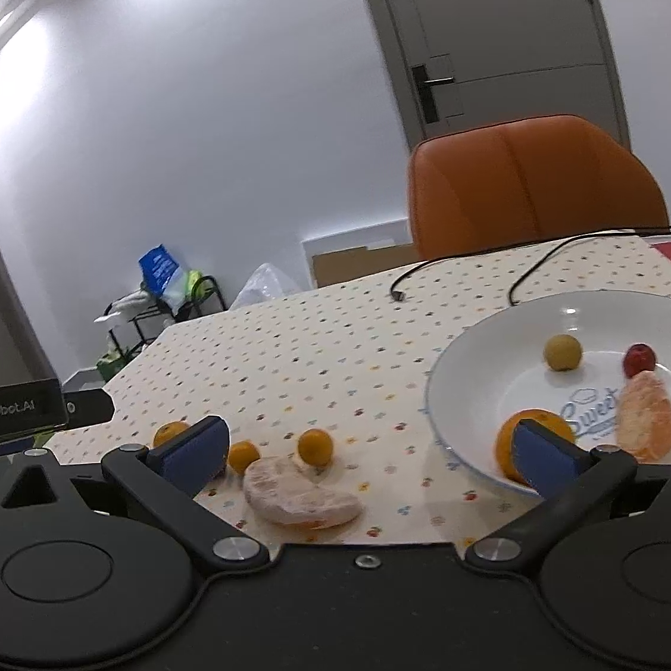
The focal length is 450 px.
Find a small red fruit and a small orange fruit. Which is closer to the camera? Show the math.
Small red fruit: at (638, 358), depth ≈ 25.6 cm
Small orange fruit: at (314, 446), depth ≈ 28.3 cm
Comparison: 25.6 < 28.3
Closer to the camera: small red fruit
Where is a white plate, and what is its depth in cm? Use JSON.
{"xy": [492, 374], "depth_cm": 30.4}
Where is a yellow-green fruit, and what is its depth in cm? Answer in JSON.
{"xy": [562, 352], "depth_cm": 29.1}
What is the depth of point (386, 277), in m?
0.582
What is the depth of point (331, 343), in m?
0.455
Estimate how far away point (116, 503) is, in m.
0.075
